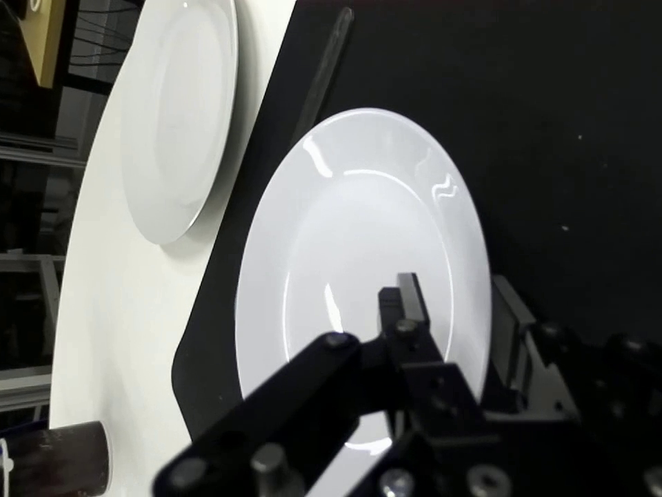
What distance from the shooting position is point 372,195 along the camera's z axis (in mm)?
226

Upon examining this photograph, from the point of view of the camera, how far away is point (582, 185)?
157 millimetres

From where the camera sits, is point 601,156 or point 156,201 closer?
point 601,156

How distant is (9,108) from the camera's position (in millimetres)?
3599

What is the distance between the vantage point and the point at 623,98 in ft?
0.485

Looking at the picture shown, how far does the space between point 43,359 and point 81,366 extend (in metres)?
1.862

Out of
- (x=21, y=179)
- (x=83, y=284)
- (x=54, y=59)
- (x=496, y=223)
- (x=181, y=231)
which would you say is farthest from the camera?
(x=21, y=179)

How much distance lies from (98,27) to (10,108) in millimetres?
1284

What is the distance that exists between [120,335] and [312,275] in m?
0.384

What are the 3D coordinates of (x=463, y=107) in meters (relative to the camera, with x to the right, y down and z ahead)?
(0.056, -0.059, 0.196)

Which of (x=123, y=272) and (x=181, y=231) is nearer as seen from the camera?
(x=181, y=231)

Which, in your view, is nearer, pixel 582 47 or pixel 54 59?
pixel 582 47

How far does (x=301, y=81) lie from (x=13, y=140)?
412.8 cm

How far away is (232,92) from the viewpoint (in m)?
0.319

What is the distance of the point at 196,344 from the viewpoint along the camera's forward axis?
39.1 cm

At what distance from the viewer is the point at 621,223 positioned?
5.79 inches

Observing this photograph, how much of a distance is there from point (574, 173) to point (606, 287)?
0.040m

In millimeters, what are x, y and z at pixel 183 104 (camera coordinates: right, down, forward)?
(-127, -125, 417)

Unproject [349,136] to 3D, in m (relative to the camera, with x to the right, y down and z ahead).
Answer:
(0.009, -0.053, 0.223)

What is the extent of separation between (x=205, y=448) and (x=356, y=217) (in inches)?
6.28

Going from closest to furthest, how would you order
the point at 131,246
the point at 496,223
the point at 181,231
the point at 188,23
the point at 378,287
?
1. the point at 496,223
2. the point at 378,287
3. the point at 181,231
4. the point at 188,23
5. the point at 131,246

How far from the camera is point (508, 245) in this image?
17.8 cm

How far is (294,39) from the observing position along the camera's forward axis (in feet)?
0.967
